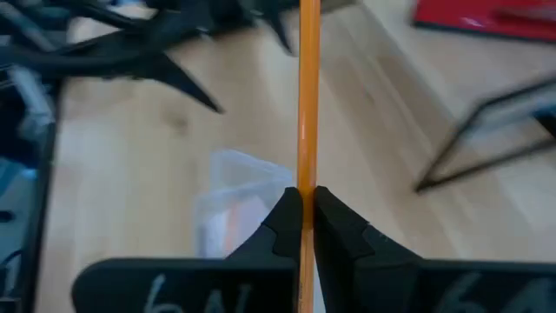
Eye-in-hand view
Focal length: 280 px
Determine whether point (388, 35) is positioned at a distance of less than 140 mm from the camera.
Nope
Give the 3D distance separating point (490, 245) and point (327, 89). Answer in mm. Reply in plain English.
Taking depth into account, point (490, 245) and point (327, 89) are 300 mm apart.
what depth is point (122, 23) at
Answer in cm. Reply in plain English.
Along the camera's viewing axis, point (122, 23) is 21.4 cm out.
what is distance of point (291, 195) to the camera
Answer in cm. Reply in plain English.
Point (291, 195) has a depth from the camera of 9.9 cm.
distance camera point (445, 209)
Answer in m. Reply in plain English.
The camera sees point (445, 209) at a depth of 0.349 m.
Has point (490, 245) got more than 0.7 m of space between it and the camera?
Nope
